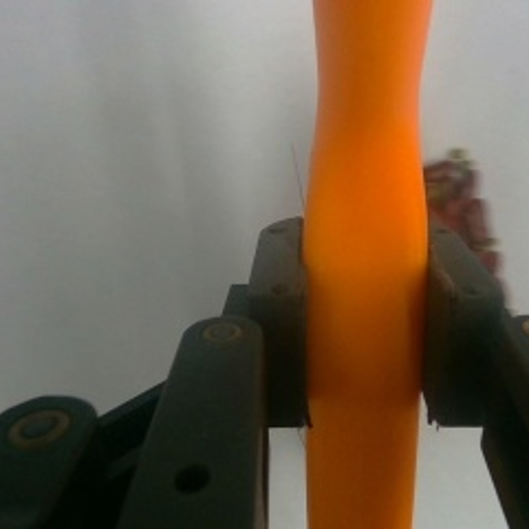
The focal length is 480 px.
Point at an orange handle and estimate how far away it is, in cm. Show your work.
Location: (366, 203)
Edges: (304, 263), (423, 264)
Span in pixels = sqrt((423 - 304)^2 + (264 - 263)^2) = 119 px
True span: about 2.0 cm
Depth = focal length * true span / span in pixels = 480 * 2.0 / 119 = 8.1 cm
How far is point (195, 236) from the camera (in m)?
0.17
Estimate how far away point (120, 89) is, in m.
0.15
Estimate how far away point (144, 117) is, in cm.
15.8
